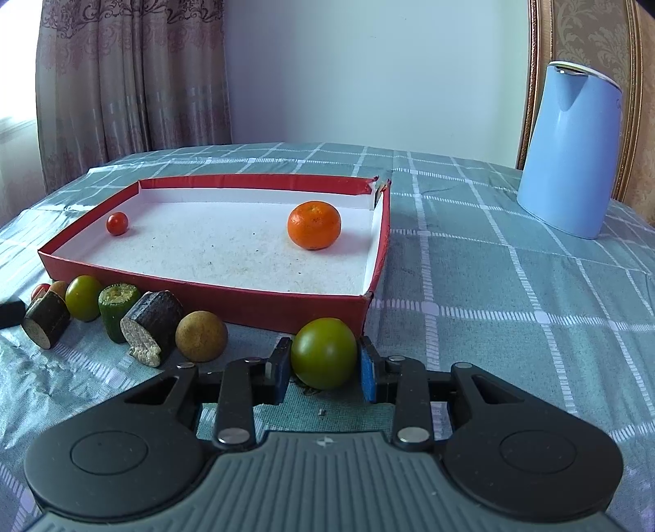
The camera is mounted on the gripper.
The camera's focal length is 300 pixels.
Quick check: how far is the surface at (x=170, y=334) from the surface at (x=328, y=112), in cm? Roughly 114.5cm in a straight line.
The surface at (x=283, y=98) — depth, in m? 1.122m or so.
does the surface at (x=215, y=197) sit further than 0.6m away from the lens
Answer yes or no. no
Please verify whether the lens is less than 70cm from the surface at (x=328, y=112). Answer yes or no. no
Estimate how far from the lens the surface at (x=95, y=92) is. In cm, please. I'd estimate 66.8cm.
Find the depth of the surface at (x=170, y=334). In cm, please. The camera is 16.0cm from the surface at (x=170, y=334).
